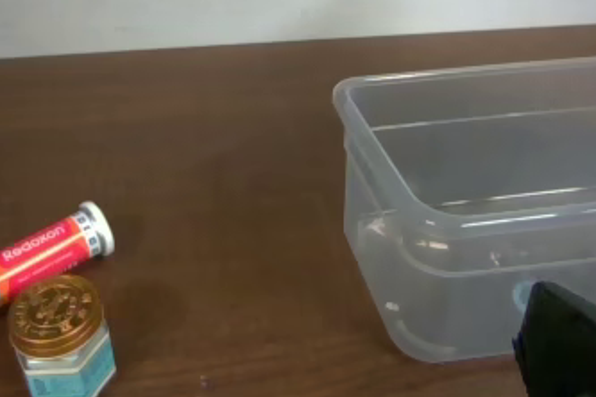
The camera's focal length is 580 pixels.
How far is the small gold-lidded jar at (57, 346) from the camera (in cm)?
24.5
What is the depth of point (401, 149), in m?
0.35
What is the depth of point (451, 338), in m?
0.27
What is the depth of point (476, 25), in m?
0.65
